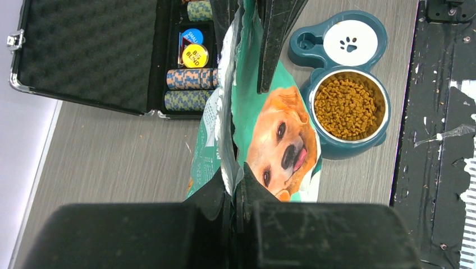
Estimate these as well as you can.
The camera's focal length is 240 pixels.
Question: How far the fingers are from the golden retriever at (282, 158)?
A) 2 centimetres
B) 6 centimetres
C) 4 centimetres
D) 10 centimetres
Answer: B

